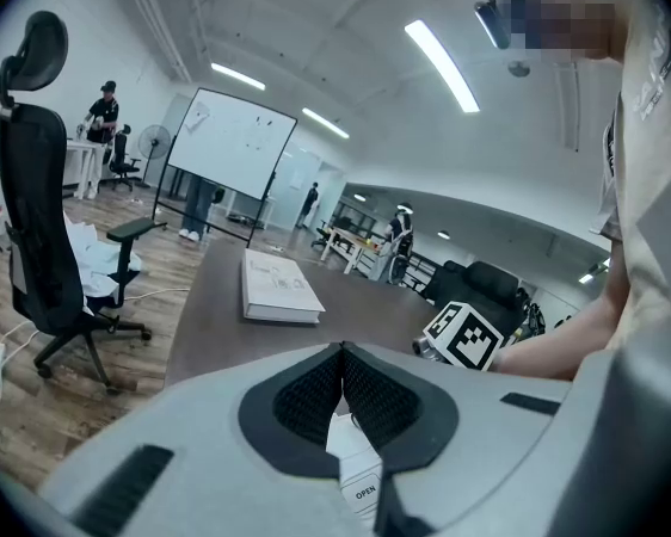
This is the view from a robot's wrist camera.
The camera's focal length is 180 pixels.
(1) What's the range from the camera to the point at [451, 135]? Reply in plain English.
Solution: Looking through the camera, the point at [451, 135] is about 8.3 feet away.
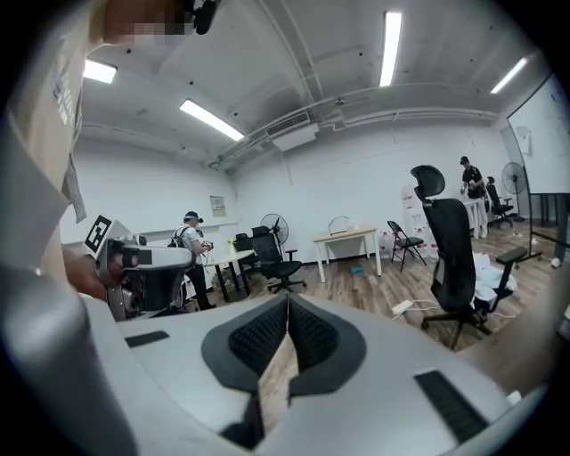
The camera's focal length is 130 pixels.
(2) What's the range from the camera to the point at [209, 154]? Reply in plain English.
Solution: Looking through the camera, the point at [209, 154] is about 8.5 feet away.
